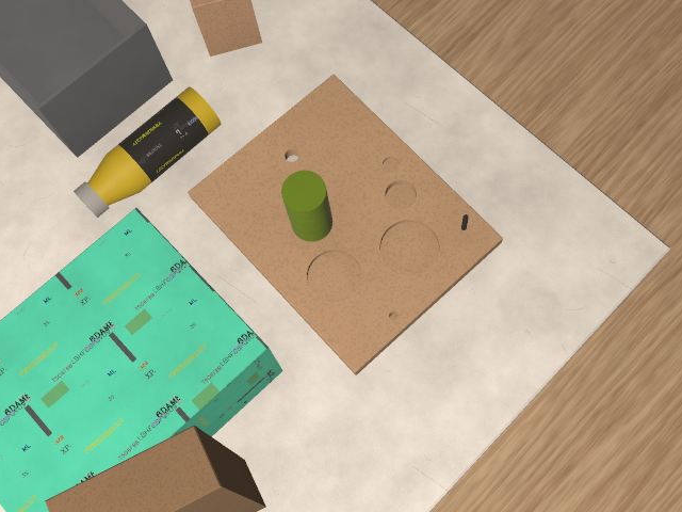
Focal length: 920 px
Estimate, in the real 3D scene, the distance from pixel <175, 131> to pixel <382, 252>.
Approximately 206 millimeters

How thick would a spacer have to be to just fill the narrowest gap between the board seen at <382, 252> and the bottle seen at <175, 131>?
Approximately 28 millimeters

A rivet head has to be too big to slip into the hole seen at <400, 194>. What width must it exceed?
Approximately 27 millimeters

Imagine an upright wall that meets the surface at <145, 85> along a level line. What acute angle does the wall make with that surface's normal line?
Approximately 90°

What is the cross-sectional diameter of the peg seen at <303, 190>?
Approximately 36 millimeters

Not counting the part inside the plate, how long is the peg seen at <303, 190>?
Approximately 70 millimeters

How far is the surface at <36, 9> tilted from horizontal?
Approximately 0°

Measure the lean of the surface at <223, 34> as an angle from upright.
Approximately 0°

